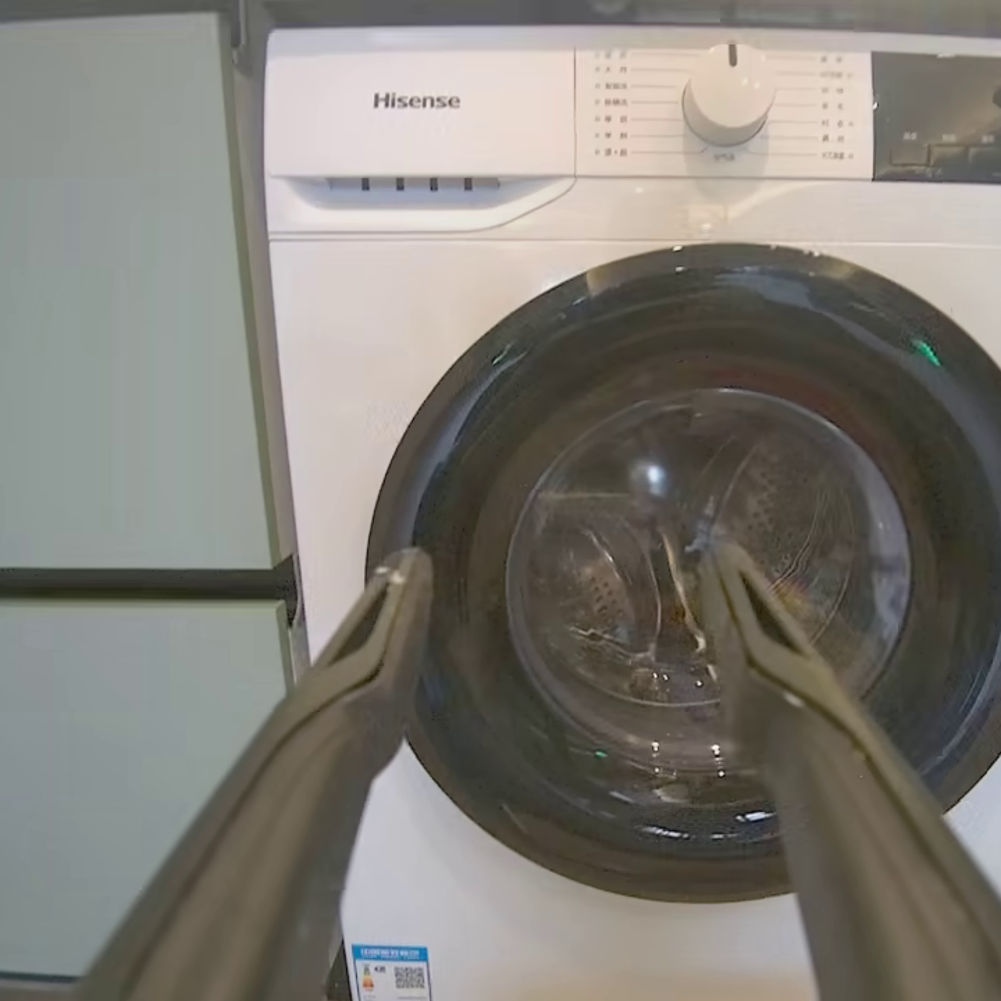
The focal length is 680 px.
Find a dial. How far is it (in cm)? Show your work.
Pixel: (731, 88)
Opposite edges: (689, 81), (771, 108)
Span in the image = √((771 - 689)² + (108 - 81)²) = 86 px
Actual span ≈ 5.4 cm
Distance from the camera = focal length · actual span / span in the image = 680 · 5.4 / 86 = 42.7 cm
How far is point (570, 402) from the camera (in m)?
0.455
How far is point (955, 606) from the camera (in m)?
0.486
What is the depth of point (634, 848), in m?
0.519
